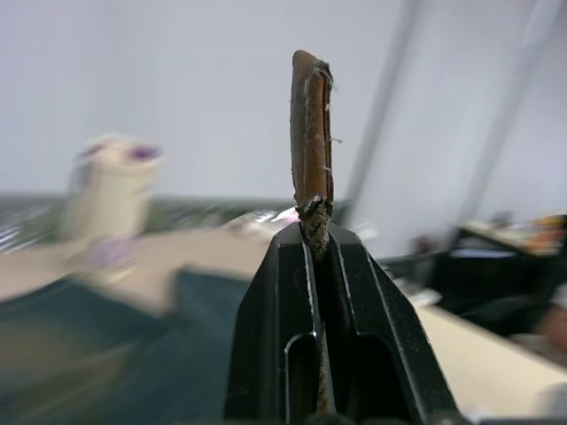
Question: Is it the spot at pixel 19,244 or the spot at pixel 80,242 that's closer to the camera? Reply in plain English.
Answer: Between the spot at pixel 19,244 and the spot at pixel 80,242, the one that comes first in depth is the spot at pixel 80,242.

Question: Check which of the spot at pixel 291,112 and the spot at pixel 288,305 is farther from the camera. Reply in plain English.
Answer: Of the spot at pixel 291,112 and the spot at pixel 288,305, the one farther from the camera is the spot at pixel 291,112.

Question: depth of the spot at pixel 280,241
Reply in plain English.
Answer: In camera coordinates, the spot at pixel 280,241 has a depth of 7.6cm.

